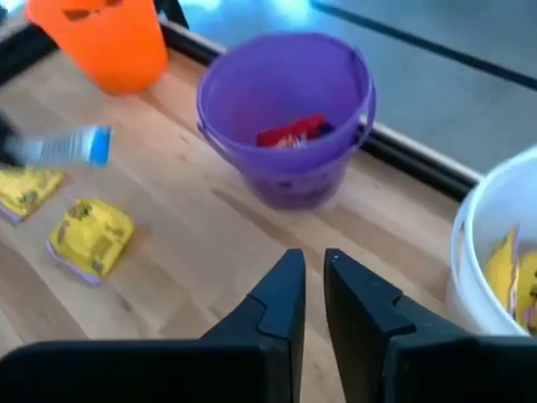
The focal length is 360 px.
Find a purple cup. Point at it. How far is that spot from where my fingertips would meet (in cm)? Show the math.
Where the fingertips would meet: pixel (318, 264), depth ≈ 10.9 cm
Purple cup: pixel (288, 112), depth ≈ 40.0 cm
Ahead = object depth − fingertip depth = 40.0 − 10.9 = 29.1 cm
Right of the fingertips ≈ -0.5 cm
Down from the fingertips ≈ -11.7 cm
Total distance = √(ahead² + right² + down²) = √(29.1² + (-0.5)² + (-11.7)²) = 31.4 cm
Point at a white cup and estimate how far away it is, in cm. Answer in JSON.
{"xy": [493, 224], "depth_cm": 27.1}
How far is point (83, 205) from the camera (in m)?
0.377
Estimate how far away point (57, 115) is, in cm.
48.9
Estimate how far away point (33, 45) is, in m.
0.557
